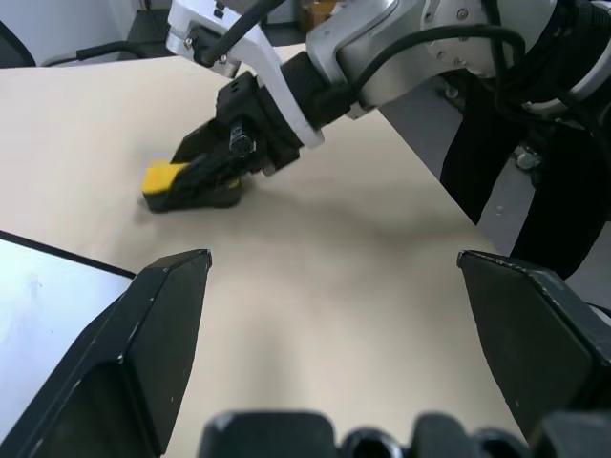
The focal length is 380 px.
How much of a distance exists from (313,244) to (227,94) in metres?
0.12

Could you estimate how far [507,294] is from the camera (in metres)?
0.08

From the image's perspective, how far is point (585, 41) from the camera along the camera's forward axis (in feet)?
0.71

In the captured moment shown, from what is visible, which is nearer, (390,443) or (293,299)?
(390,443)

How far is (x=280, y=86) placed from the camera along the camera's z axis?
23.2 cm

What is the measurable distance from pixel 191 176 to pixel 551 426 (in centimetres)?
25.6

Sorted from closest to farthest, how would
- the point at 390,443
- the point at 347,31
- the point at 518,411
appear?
1. the point at 390,443
2. the point at 518,411
3. the point at 347,31

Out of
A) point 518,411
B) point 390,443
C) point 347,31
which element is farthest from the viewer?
point 347,31

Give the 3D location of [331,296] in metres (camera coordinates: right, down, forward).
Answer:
(0.017, 0.042, 0.243)

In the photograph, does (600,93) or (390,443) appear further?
(600,93)

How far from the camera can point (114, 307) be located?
67mm

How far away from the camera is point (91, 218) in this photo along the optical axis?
0.28 m

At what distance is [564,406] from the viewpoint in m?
0.06

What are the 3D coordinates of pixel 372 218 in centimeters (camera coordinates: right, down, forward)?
(5.3, -0.9, 29.9)

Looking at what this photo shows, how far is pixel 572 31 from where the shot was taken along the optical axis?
21.3cm

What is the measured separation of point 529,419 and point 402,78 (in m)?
0.21

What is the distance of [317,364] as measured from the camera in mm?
209

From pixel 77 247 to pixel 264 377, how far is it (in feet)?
0.54

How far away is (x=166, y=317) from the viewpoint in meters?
0.07

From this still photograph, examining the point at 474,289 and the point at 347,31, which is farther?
the point at 347,31

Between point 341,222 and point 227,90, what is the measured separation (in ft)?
0.42

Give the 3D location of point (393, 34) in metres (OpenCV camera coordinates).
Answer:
(0.052, -0.115, 0.218)

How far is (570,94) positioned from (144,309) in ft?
0.90
